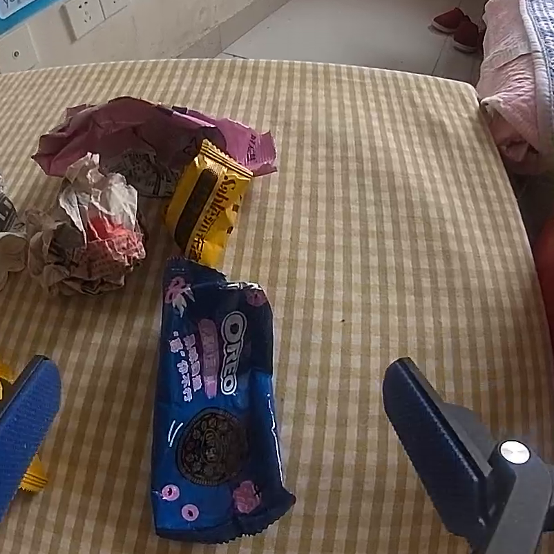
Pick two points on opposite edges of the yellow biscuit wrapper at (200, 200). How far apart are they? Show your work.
Real size ≈ 3.8 cm
Endpoints: (174, 191), (238, 215)
Apparent size = √((238 - 174)² + (215 - 191)²) = 68 px
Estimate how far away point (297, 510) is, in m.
0.16
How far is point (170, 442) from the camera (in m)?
0.16
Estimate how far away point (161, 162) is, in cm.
24.9
